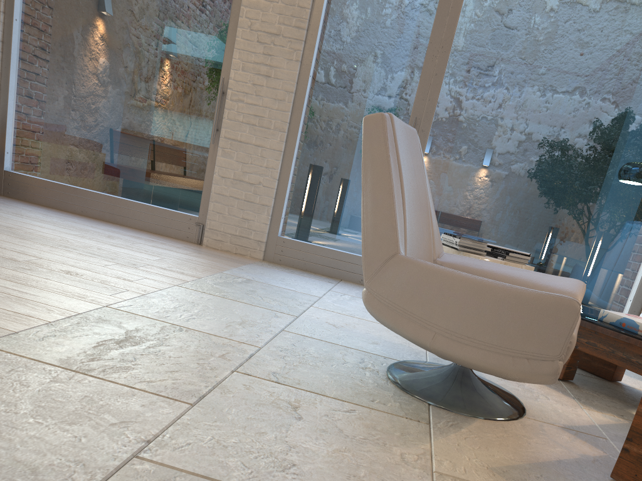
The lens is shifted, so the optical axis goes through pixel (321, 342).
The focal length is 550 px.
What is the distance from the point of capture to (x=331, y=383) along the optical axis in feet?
6.61

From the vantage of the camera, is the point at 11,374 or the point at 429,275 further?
the point at 429,275

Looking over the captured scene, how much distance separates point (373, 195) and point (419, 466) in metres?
1.02

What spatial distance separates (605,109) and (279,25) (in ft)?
8.19

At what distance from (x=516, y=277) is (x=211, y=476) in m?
1.74

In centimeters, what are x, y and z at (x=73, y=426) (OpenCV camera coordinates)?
(-59, 20, 131)

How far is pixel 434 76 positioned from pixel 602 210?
63.7 inches

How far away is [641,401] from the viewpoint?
5.42 feet

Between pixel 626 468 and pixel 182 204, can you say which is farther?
pixel 182 204

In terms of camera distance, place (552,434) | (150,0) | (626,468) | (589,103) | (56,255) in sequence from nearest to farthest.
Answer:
(626,468)
(552,434)
(56,255)
(589,103)
(150,0)

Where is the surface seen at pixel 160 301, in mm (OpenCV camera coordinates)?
(-764, -194, 2596)

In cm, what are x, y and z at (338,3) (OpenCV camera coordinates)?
(13, -257, 414)

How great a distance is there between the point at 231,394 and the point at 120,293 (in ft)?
3.84

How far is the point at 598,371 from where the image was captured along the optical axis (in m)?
3.12

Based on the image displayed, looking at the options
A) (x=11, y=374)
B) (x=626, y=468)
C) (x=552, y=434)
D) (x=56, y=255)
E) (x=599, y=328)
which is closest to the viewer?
(x=11, y=374)

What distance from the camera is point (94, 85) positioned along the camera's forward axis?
15.1 ft

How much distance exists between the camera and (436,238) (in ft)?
8.08

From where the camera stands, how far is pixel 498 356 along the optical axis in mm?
1684

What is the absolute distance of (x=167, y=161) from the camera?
15.2ft

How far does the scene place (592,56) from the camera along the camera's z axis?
12.9 ft

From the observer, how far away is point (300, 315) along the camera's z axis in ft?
9.68

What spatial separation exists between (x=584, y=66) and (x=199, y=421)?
3996 millimetres

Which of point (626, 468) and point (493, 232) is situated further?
point (493, 232)
